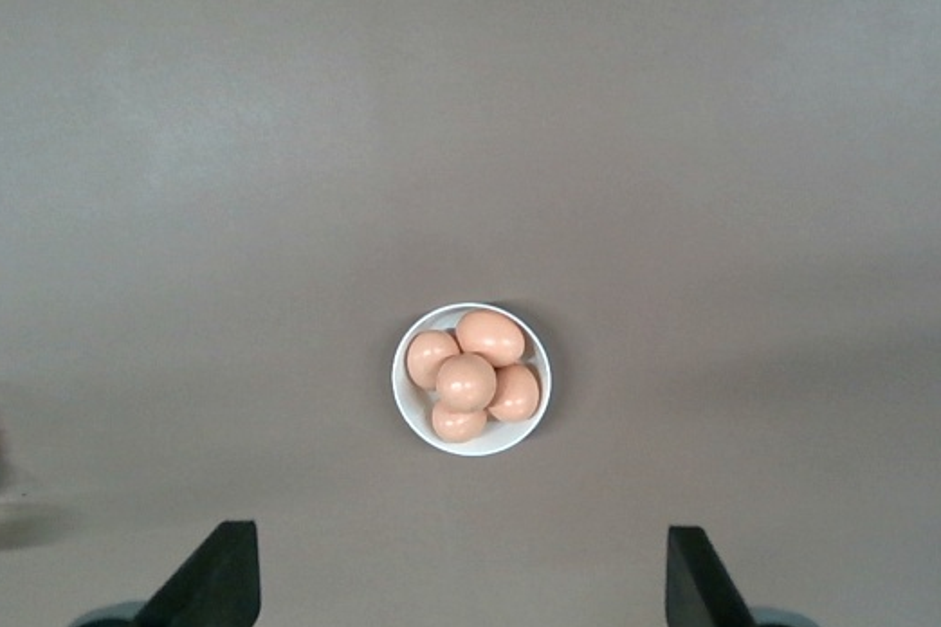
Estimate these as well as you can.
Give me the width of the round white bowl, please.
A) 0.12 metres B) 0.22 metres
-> A
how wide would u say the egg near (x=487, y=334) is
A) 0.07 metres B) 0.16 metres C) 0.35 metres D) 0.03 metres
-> D
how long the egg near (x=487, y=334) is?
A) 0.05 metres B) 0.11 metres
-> A
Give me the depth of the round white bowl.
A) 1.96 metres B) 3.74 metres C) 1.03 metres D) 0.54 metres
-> D
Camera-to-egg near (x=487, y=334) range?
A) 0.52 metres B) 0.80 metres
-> A
